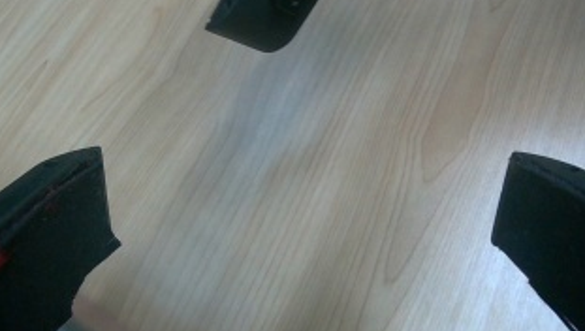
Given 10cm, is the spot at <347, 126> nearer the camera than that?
no
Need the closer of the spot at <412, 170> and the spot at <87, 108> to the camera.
the spot at <412, 170>
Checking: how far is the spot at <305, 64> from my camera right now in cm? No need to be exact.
approx. 27cm
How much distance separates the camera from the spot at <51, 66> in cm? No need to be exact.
approx. 29cm
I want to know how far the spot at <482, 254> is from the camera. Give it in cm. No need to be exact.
approx. 21cm
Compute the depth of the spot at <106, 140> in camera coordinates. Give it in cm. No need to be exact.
approx. 26cm
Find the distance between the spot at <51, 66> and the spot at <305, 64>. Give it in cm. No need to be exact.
approx. 19cm
